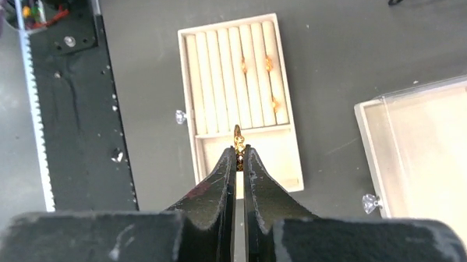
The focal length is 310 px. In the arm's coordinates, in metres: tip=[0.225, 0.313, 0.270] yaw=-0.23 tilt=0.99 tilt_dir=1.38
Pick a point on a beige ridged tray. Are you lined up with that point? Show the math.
Beige ridged tray: at (204, 150)
Spot straight below the gripper: (255, 151)
Offset right in the image ≈ -0.069 m
Offset up in the image ≈ 0.000 m
Image right, in the arm's axes = (cos(yaw), sin(yaw)) = (cos(-0.23), sin(-0.23)) = (0.974, -0.228)
Image up, in the arm's axes = (-sin(yaw), cos(yaw)) = (0.228, 0.974)
Move = offset right · image right + offset up · image up = -0.069 · (0.974, -0.228) + 0.000 · (0.228, 0.974) = (-0.067, 0.016) m
Goal = tip + move = (0.225, 0.313) + (-0.067, 0.016) = (0.158, 0.329) m
Distance to move = √((-0.067)² + 0.016²) = 0.069 m
Lined up (within 0.02 m)? 0.069 ≥ 0.02, so no
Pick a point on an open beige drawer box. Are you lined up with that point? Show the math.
Open beige drawer box: at (436, 158)
Spot straight below the gripper: (255, 151)
Offset right in the image ≈ 0.208 m
Offset up in the image ≈ -0.008 m
Image right, in the arm's axes = (cos(yaw), sin(yaw)) = (cos(-0.23), sin(-0.23)) = (0.974, -0.228)
Image up, in the arm's axes = (-sin(yaw), cos(yaw)) = (0.228, 0.974)
Move = offset right · image right + offset up · image up = 0.208 · (0.974, -0.228) + (-0.008) · (0.228, 0.974) = (0.201, -0.055) m
Goal = tip + move = (0.225, 0.313) + (0.201, -0.055) = (0.426, 0.258) m
Distance to move = √(0.201² + (-0.055)²) = 0.208 m
Lined up (within 0.02 m)? 0.208 ≥ 0.02, so no
